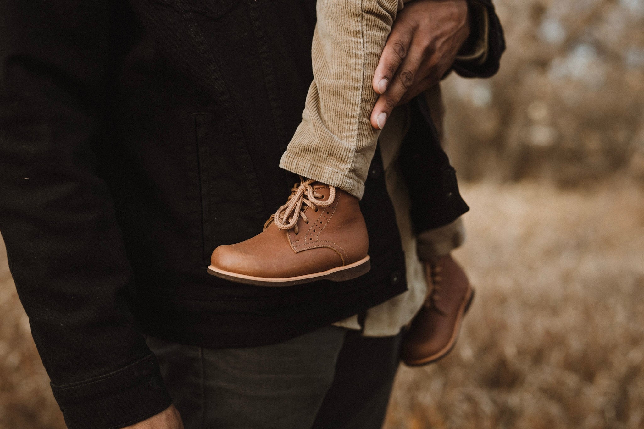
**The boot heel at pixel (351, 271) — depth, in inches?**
About 21.4 inches from the camera.

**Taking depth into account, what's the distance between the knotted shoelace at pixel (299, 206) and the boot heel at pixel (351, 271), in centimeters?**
7.8 centimeters or so.

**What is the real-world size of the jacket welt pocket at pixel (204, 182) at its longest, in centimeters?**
Roughly 14.1 centimeters at its longest.

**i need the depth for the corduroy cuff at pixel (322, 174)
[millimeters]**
549 millimeters from the camera.

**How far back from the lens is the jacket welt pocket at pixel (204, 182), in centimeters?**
The camera is 54.3 centimeters from the jacket welt pocket at pixel (204, 182).

